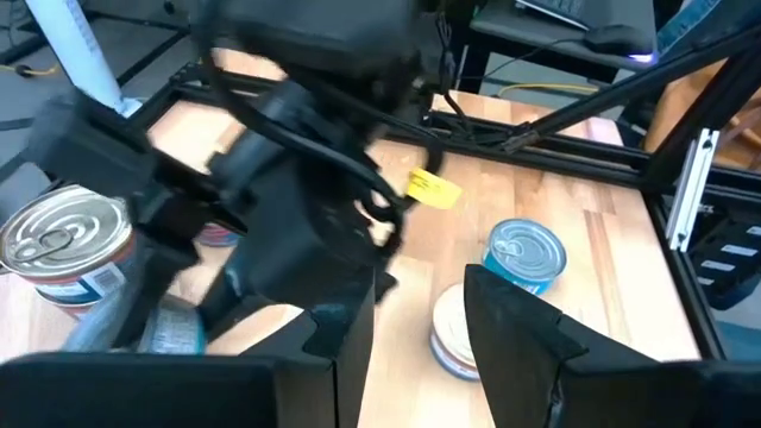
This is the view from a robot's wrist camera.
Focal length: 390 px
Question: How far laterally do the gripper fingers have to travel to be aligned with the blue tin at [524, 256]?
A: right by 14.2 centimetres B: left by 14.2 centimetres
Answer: A

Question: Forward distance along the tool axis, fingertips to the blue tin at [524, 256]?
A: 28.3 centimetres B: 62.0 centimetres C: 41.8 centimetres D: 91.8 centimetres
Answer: A

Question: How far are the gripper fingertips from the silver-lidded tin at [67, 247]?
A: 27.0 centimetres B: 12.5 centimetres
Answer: A

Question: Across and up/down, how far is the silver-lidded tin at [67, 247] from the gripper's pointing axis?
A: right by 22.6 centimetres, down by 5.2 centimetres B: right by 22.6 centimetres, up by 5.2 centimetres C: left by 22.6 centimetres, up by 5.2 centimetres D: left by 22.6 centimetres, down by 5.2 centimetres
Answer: D

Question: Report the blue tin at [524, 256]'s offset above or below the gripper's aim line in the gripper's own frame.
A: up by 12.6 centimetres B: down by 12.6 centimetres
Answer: B

